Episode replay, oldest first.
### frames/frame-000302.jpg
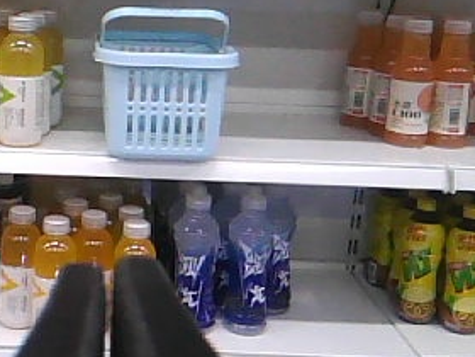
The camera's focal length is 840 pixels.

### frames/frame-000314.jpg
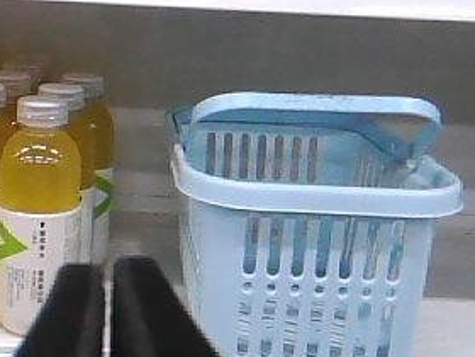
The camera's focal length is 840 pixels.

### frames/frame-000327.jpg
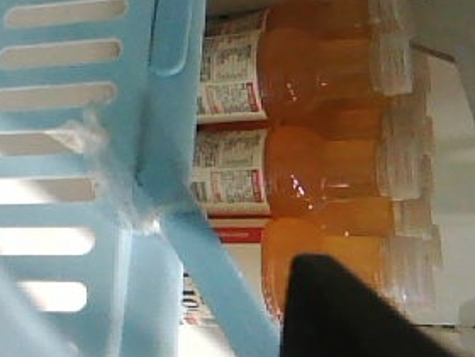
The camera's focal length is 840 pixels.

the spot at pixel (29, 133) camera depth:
0.27 meters
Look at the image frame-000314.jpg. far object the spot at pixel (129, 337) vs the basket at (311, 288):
the basket at (311, 288)
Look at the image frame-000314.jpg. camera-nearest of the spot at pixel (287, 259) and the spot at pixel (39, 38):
the spot at pixel (287, 259)
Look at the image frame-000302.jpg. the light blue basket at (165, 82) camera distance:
1.10 meters
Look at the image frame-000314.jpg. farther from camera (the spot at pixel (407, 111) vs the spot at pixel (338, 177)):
the spot at pixel (338, 177)
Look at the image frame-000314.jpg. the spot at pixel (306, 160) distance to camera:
0.83 meters
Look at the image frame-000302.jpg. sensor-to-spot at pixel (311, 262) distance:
1.62 meters
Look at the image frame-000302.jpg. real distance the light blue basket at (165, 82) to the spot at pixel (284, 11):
0.46 meters
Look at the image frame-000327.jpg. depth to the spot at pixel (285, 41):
0.57 meters
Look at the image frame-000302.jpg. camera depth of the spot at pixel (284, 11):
1.49 meters
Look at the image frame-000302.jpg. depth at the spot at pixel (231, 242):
1.31 meters
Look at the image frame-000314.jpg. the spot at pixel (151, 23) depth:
0.92 meters
